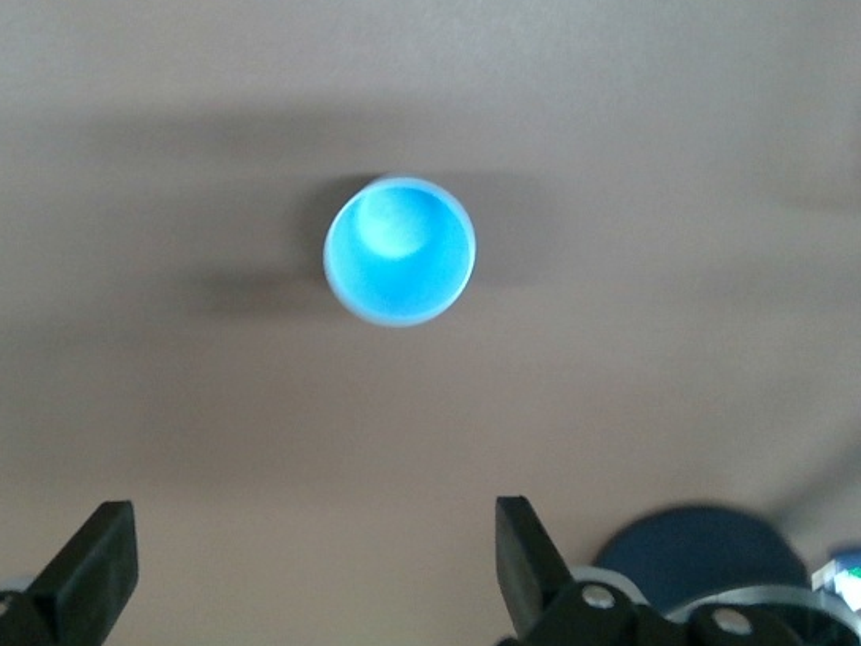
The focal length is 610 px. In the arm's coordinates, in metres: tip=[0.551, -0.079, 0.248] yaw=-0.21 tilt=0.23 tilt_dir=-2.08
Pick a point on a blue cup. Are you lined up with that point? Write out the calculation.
Blue cup: pixel (402, 247)
Going straight down, the gripper lands at: (361, 259)
Gap right in the image ≈ 0.026 m
Gap up in the image ≈ 0.003 m
Image right, in the arm's axes = (cos(yaw), sin(yaw)) = (cos(-0.21), sin(-0.21)) = (0.978, -0.208)
Image up, in the arm's axes = (-sin(yaw), cos(yaw)) = (0.208, 0.978)
Move = gap right × image right + gap up × image up = 0.026 × (0.978, -0.208) + 0.003 × (0.208, 0.978) = (0.026, -0.002) m
Goal = tip + move = (0.551, -0.079) + (0.026, -0.002) = (0.577, -0.081) m
Distance to move = √(0.026² + (-0.002)²) = 0.026 m
Lined up (within 0.02 m)? 0.026 ≥ 0.02, so no
